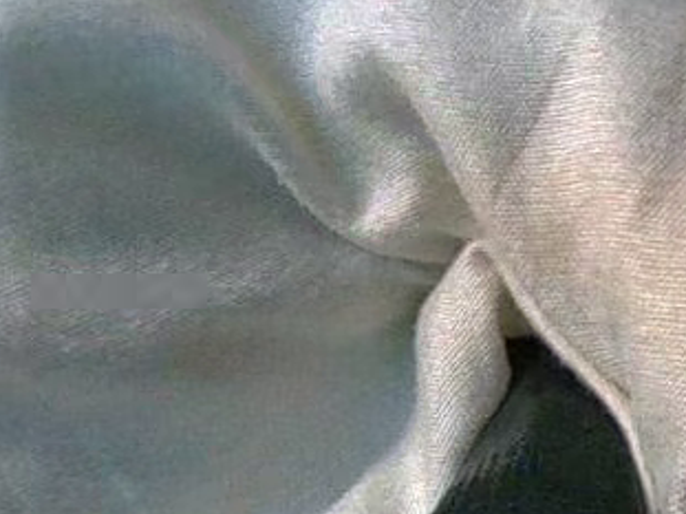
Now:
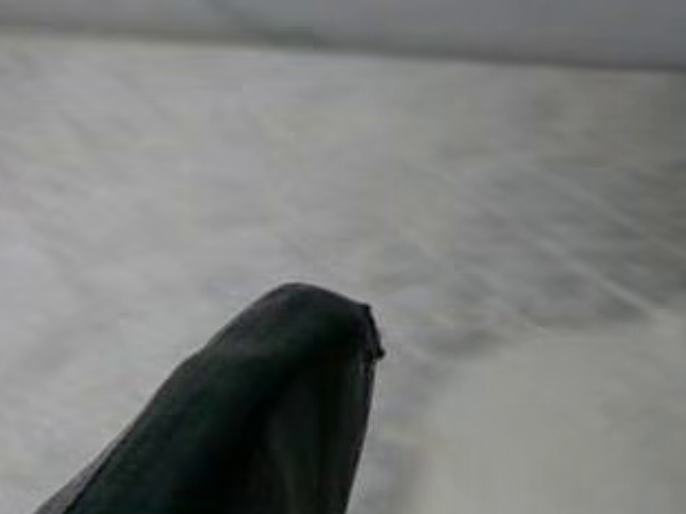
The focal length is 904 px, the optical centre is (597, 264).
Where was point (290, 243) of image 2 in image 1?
out of view
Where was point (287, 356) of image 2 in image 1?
on the gripper
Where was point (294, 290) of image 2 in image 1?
on the gripper
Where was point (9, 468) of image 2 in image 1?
out of view
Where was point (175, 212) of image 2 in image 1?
out of view
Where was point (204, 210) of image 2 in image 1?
out of view
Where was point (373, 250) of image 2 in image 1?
out of view
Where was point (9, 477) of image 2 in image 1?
out of view
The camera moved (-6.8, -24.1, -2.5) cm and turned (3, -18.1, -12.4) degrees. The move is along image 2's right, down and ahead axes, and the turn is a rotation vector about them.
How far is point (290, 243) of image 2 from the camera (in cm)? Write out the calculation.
Same point in image 1: out of view, so can't triangulate
Depth by eye: about 86.5 cm
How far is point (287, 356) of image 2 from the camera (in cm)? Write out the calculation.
Same point in image 1: it moves with the camera, so can't triangulate
Depth by eye: about 8.1 cm
